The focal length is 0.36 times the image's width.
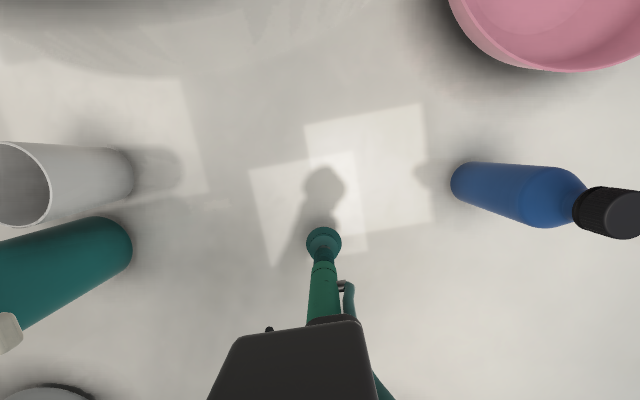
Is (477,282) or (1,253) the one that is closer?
(1,253)

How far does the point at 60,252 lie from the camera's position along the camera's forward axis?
193mm

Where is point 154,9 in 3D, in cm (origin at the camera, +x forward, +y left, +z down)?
(21.7, 14.5, -16.7)

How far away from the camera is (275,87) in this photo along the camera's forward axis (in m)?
0.228

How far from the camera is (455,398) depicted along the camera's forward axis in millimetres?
293

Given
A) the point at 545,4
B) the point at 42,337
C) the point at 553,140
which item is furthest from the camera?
the point at 42,337

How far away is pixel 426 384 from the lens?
289 mm

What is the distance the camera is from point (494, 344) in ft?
0.910

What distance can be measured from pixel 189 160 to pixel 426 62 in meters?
0.240

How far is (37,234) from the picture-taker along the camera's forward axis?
19.6cm

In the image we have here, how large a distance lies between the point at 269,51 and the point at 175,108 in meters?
0.103

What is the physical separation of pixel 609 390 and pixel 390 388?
25.3 cm

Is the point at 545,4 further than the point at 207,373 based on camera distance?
No

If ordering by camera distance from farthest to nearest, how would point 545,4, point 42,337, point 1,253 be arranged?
point 42,337 > point 545,4 > point 1,253

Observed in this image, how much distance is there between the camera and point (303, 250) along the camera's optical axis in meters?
0.259

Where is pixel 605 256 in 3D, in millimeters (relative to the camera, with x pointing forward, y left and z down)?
(255, -295, 58)

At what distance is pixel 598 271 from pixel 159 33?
1.607 ft

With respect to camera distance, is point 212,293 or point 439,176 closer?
point 439,176

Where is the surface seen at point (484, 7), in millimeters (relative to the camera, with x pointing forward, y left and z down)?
(207, -137, -161)

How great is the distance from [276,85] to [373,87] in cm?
8.9

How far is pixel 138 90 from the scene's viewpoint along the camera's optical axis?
230 millimetres

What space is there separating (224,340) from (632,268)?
0.443 meters

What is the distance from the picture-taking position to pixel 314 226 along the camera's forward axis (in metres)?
0.254
